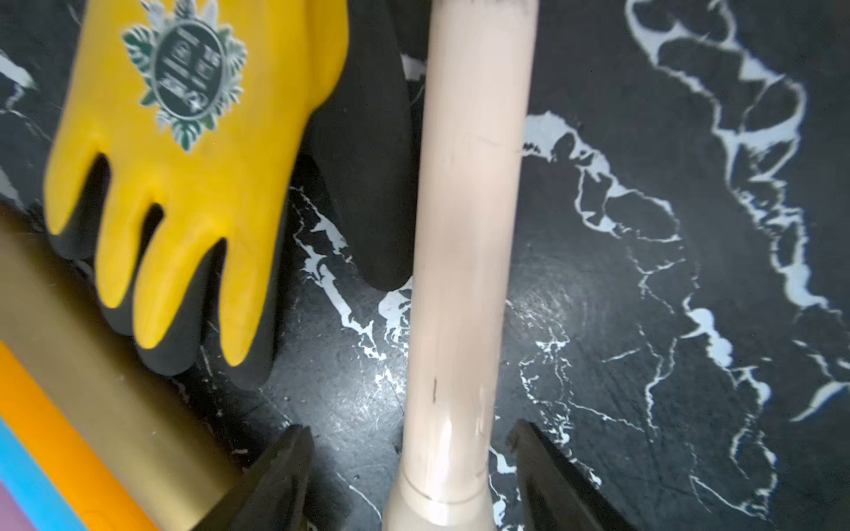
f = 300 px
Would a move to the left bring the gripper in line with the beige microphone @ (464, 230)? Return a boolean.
false
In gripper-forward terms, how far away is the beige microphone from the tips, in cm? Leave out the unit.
2.2
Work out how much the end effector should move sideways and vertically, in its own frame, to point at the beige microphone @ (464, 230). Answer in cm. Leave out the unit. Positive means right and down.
[1.4, -5.8]
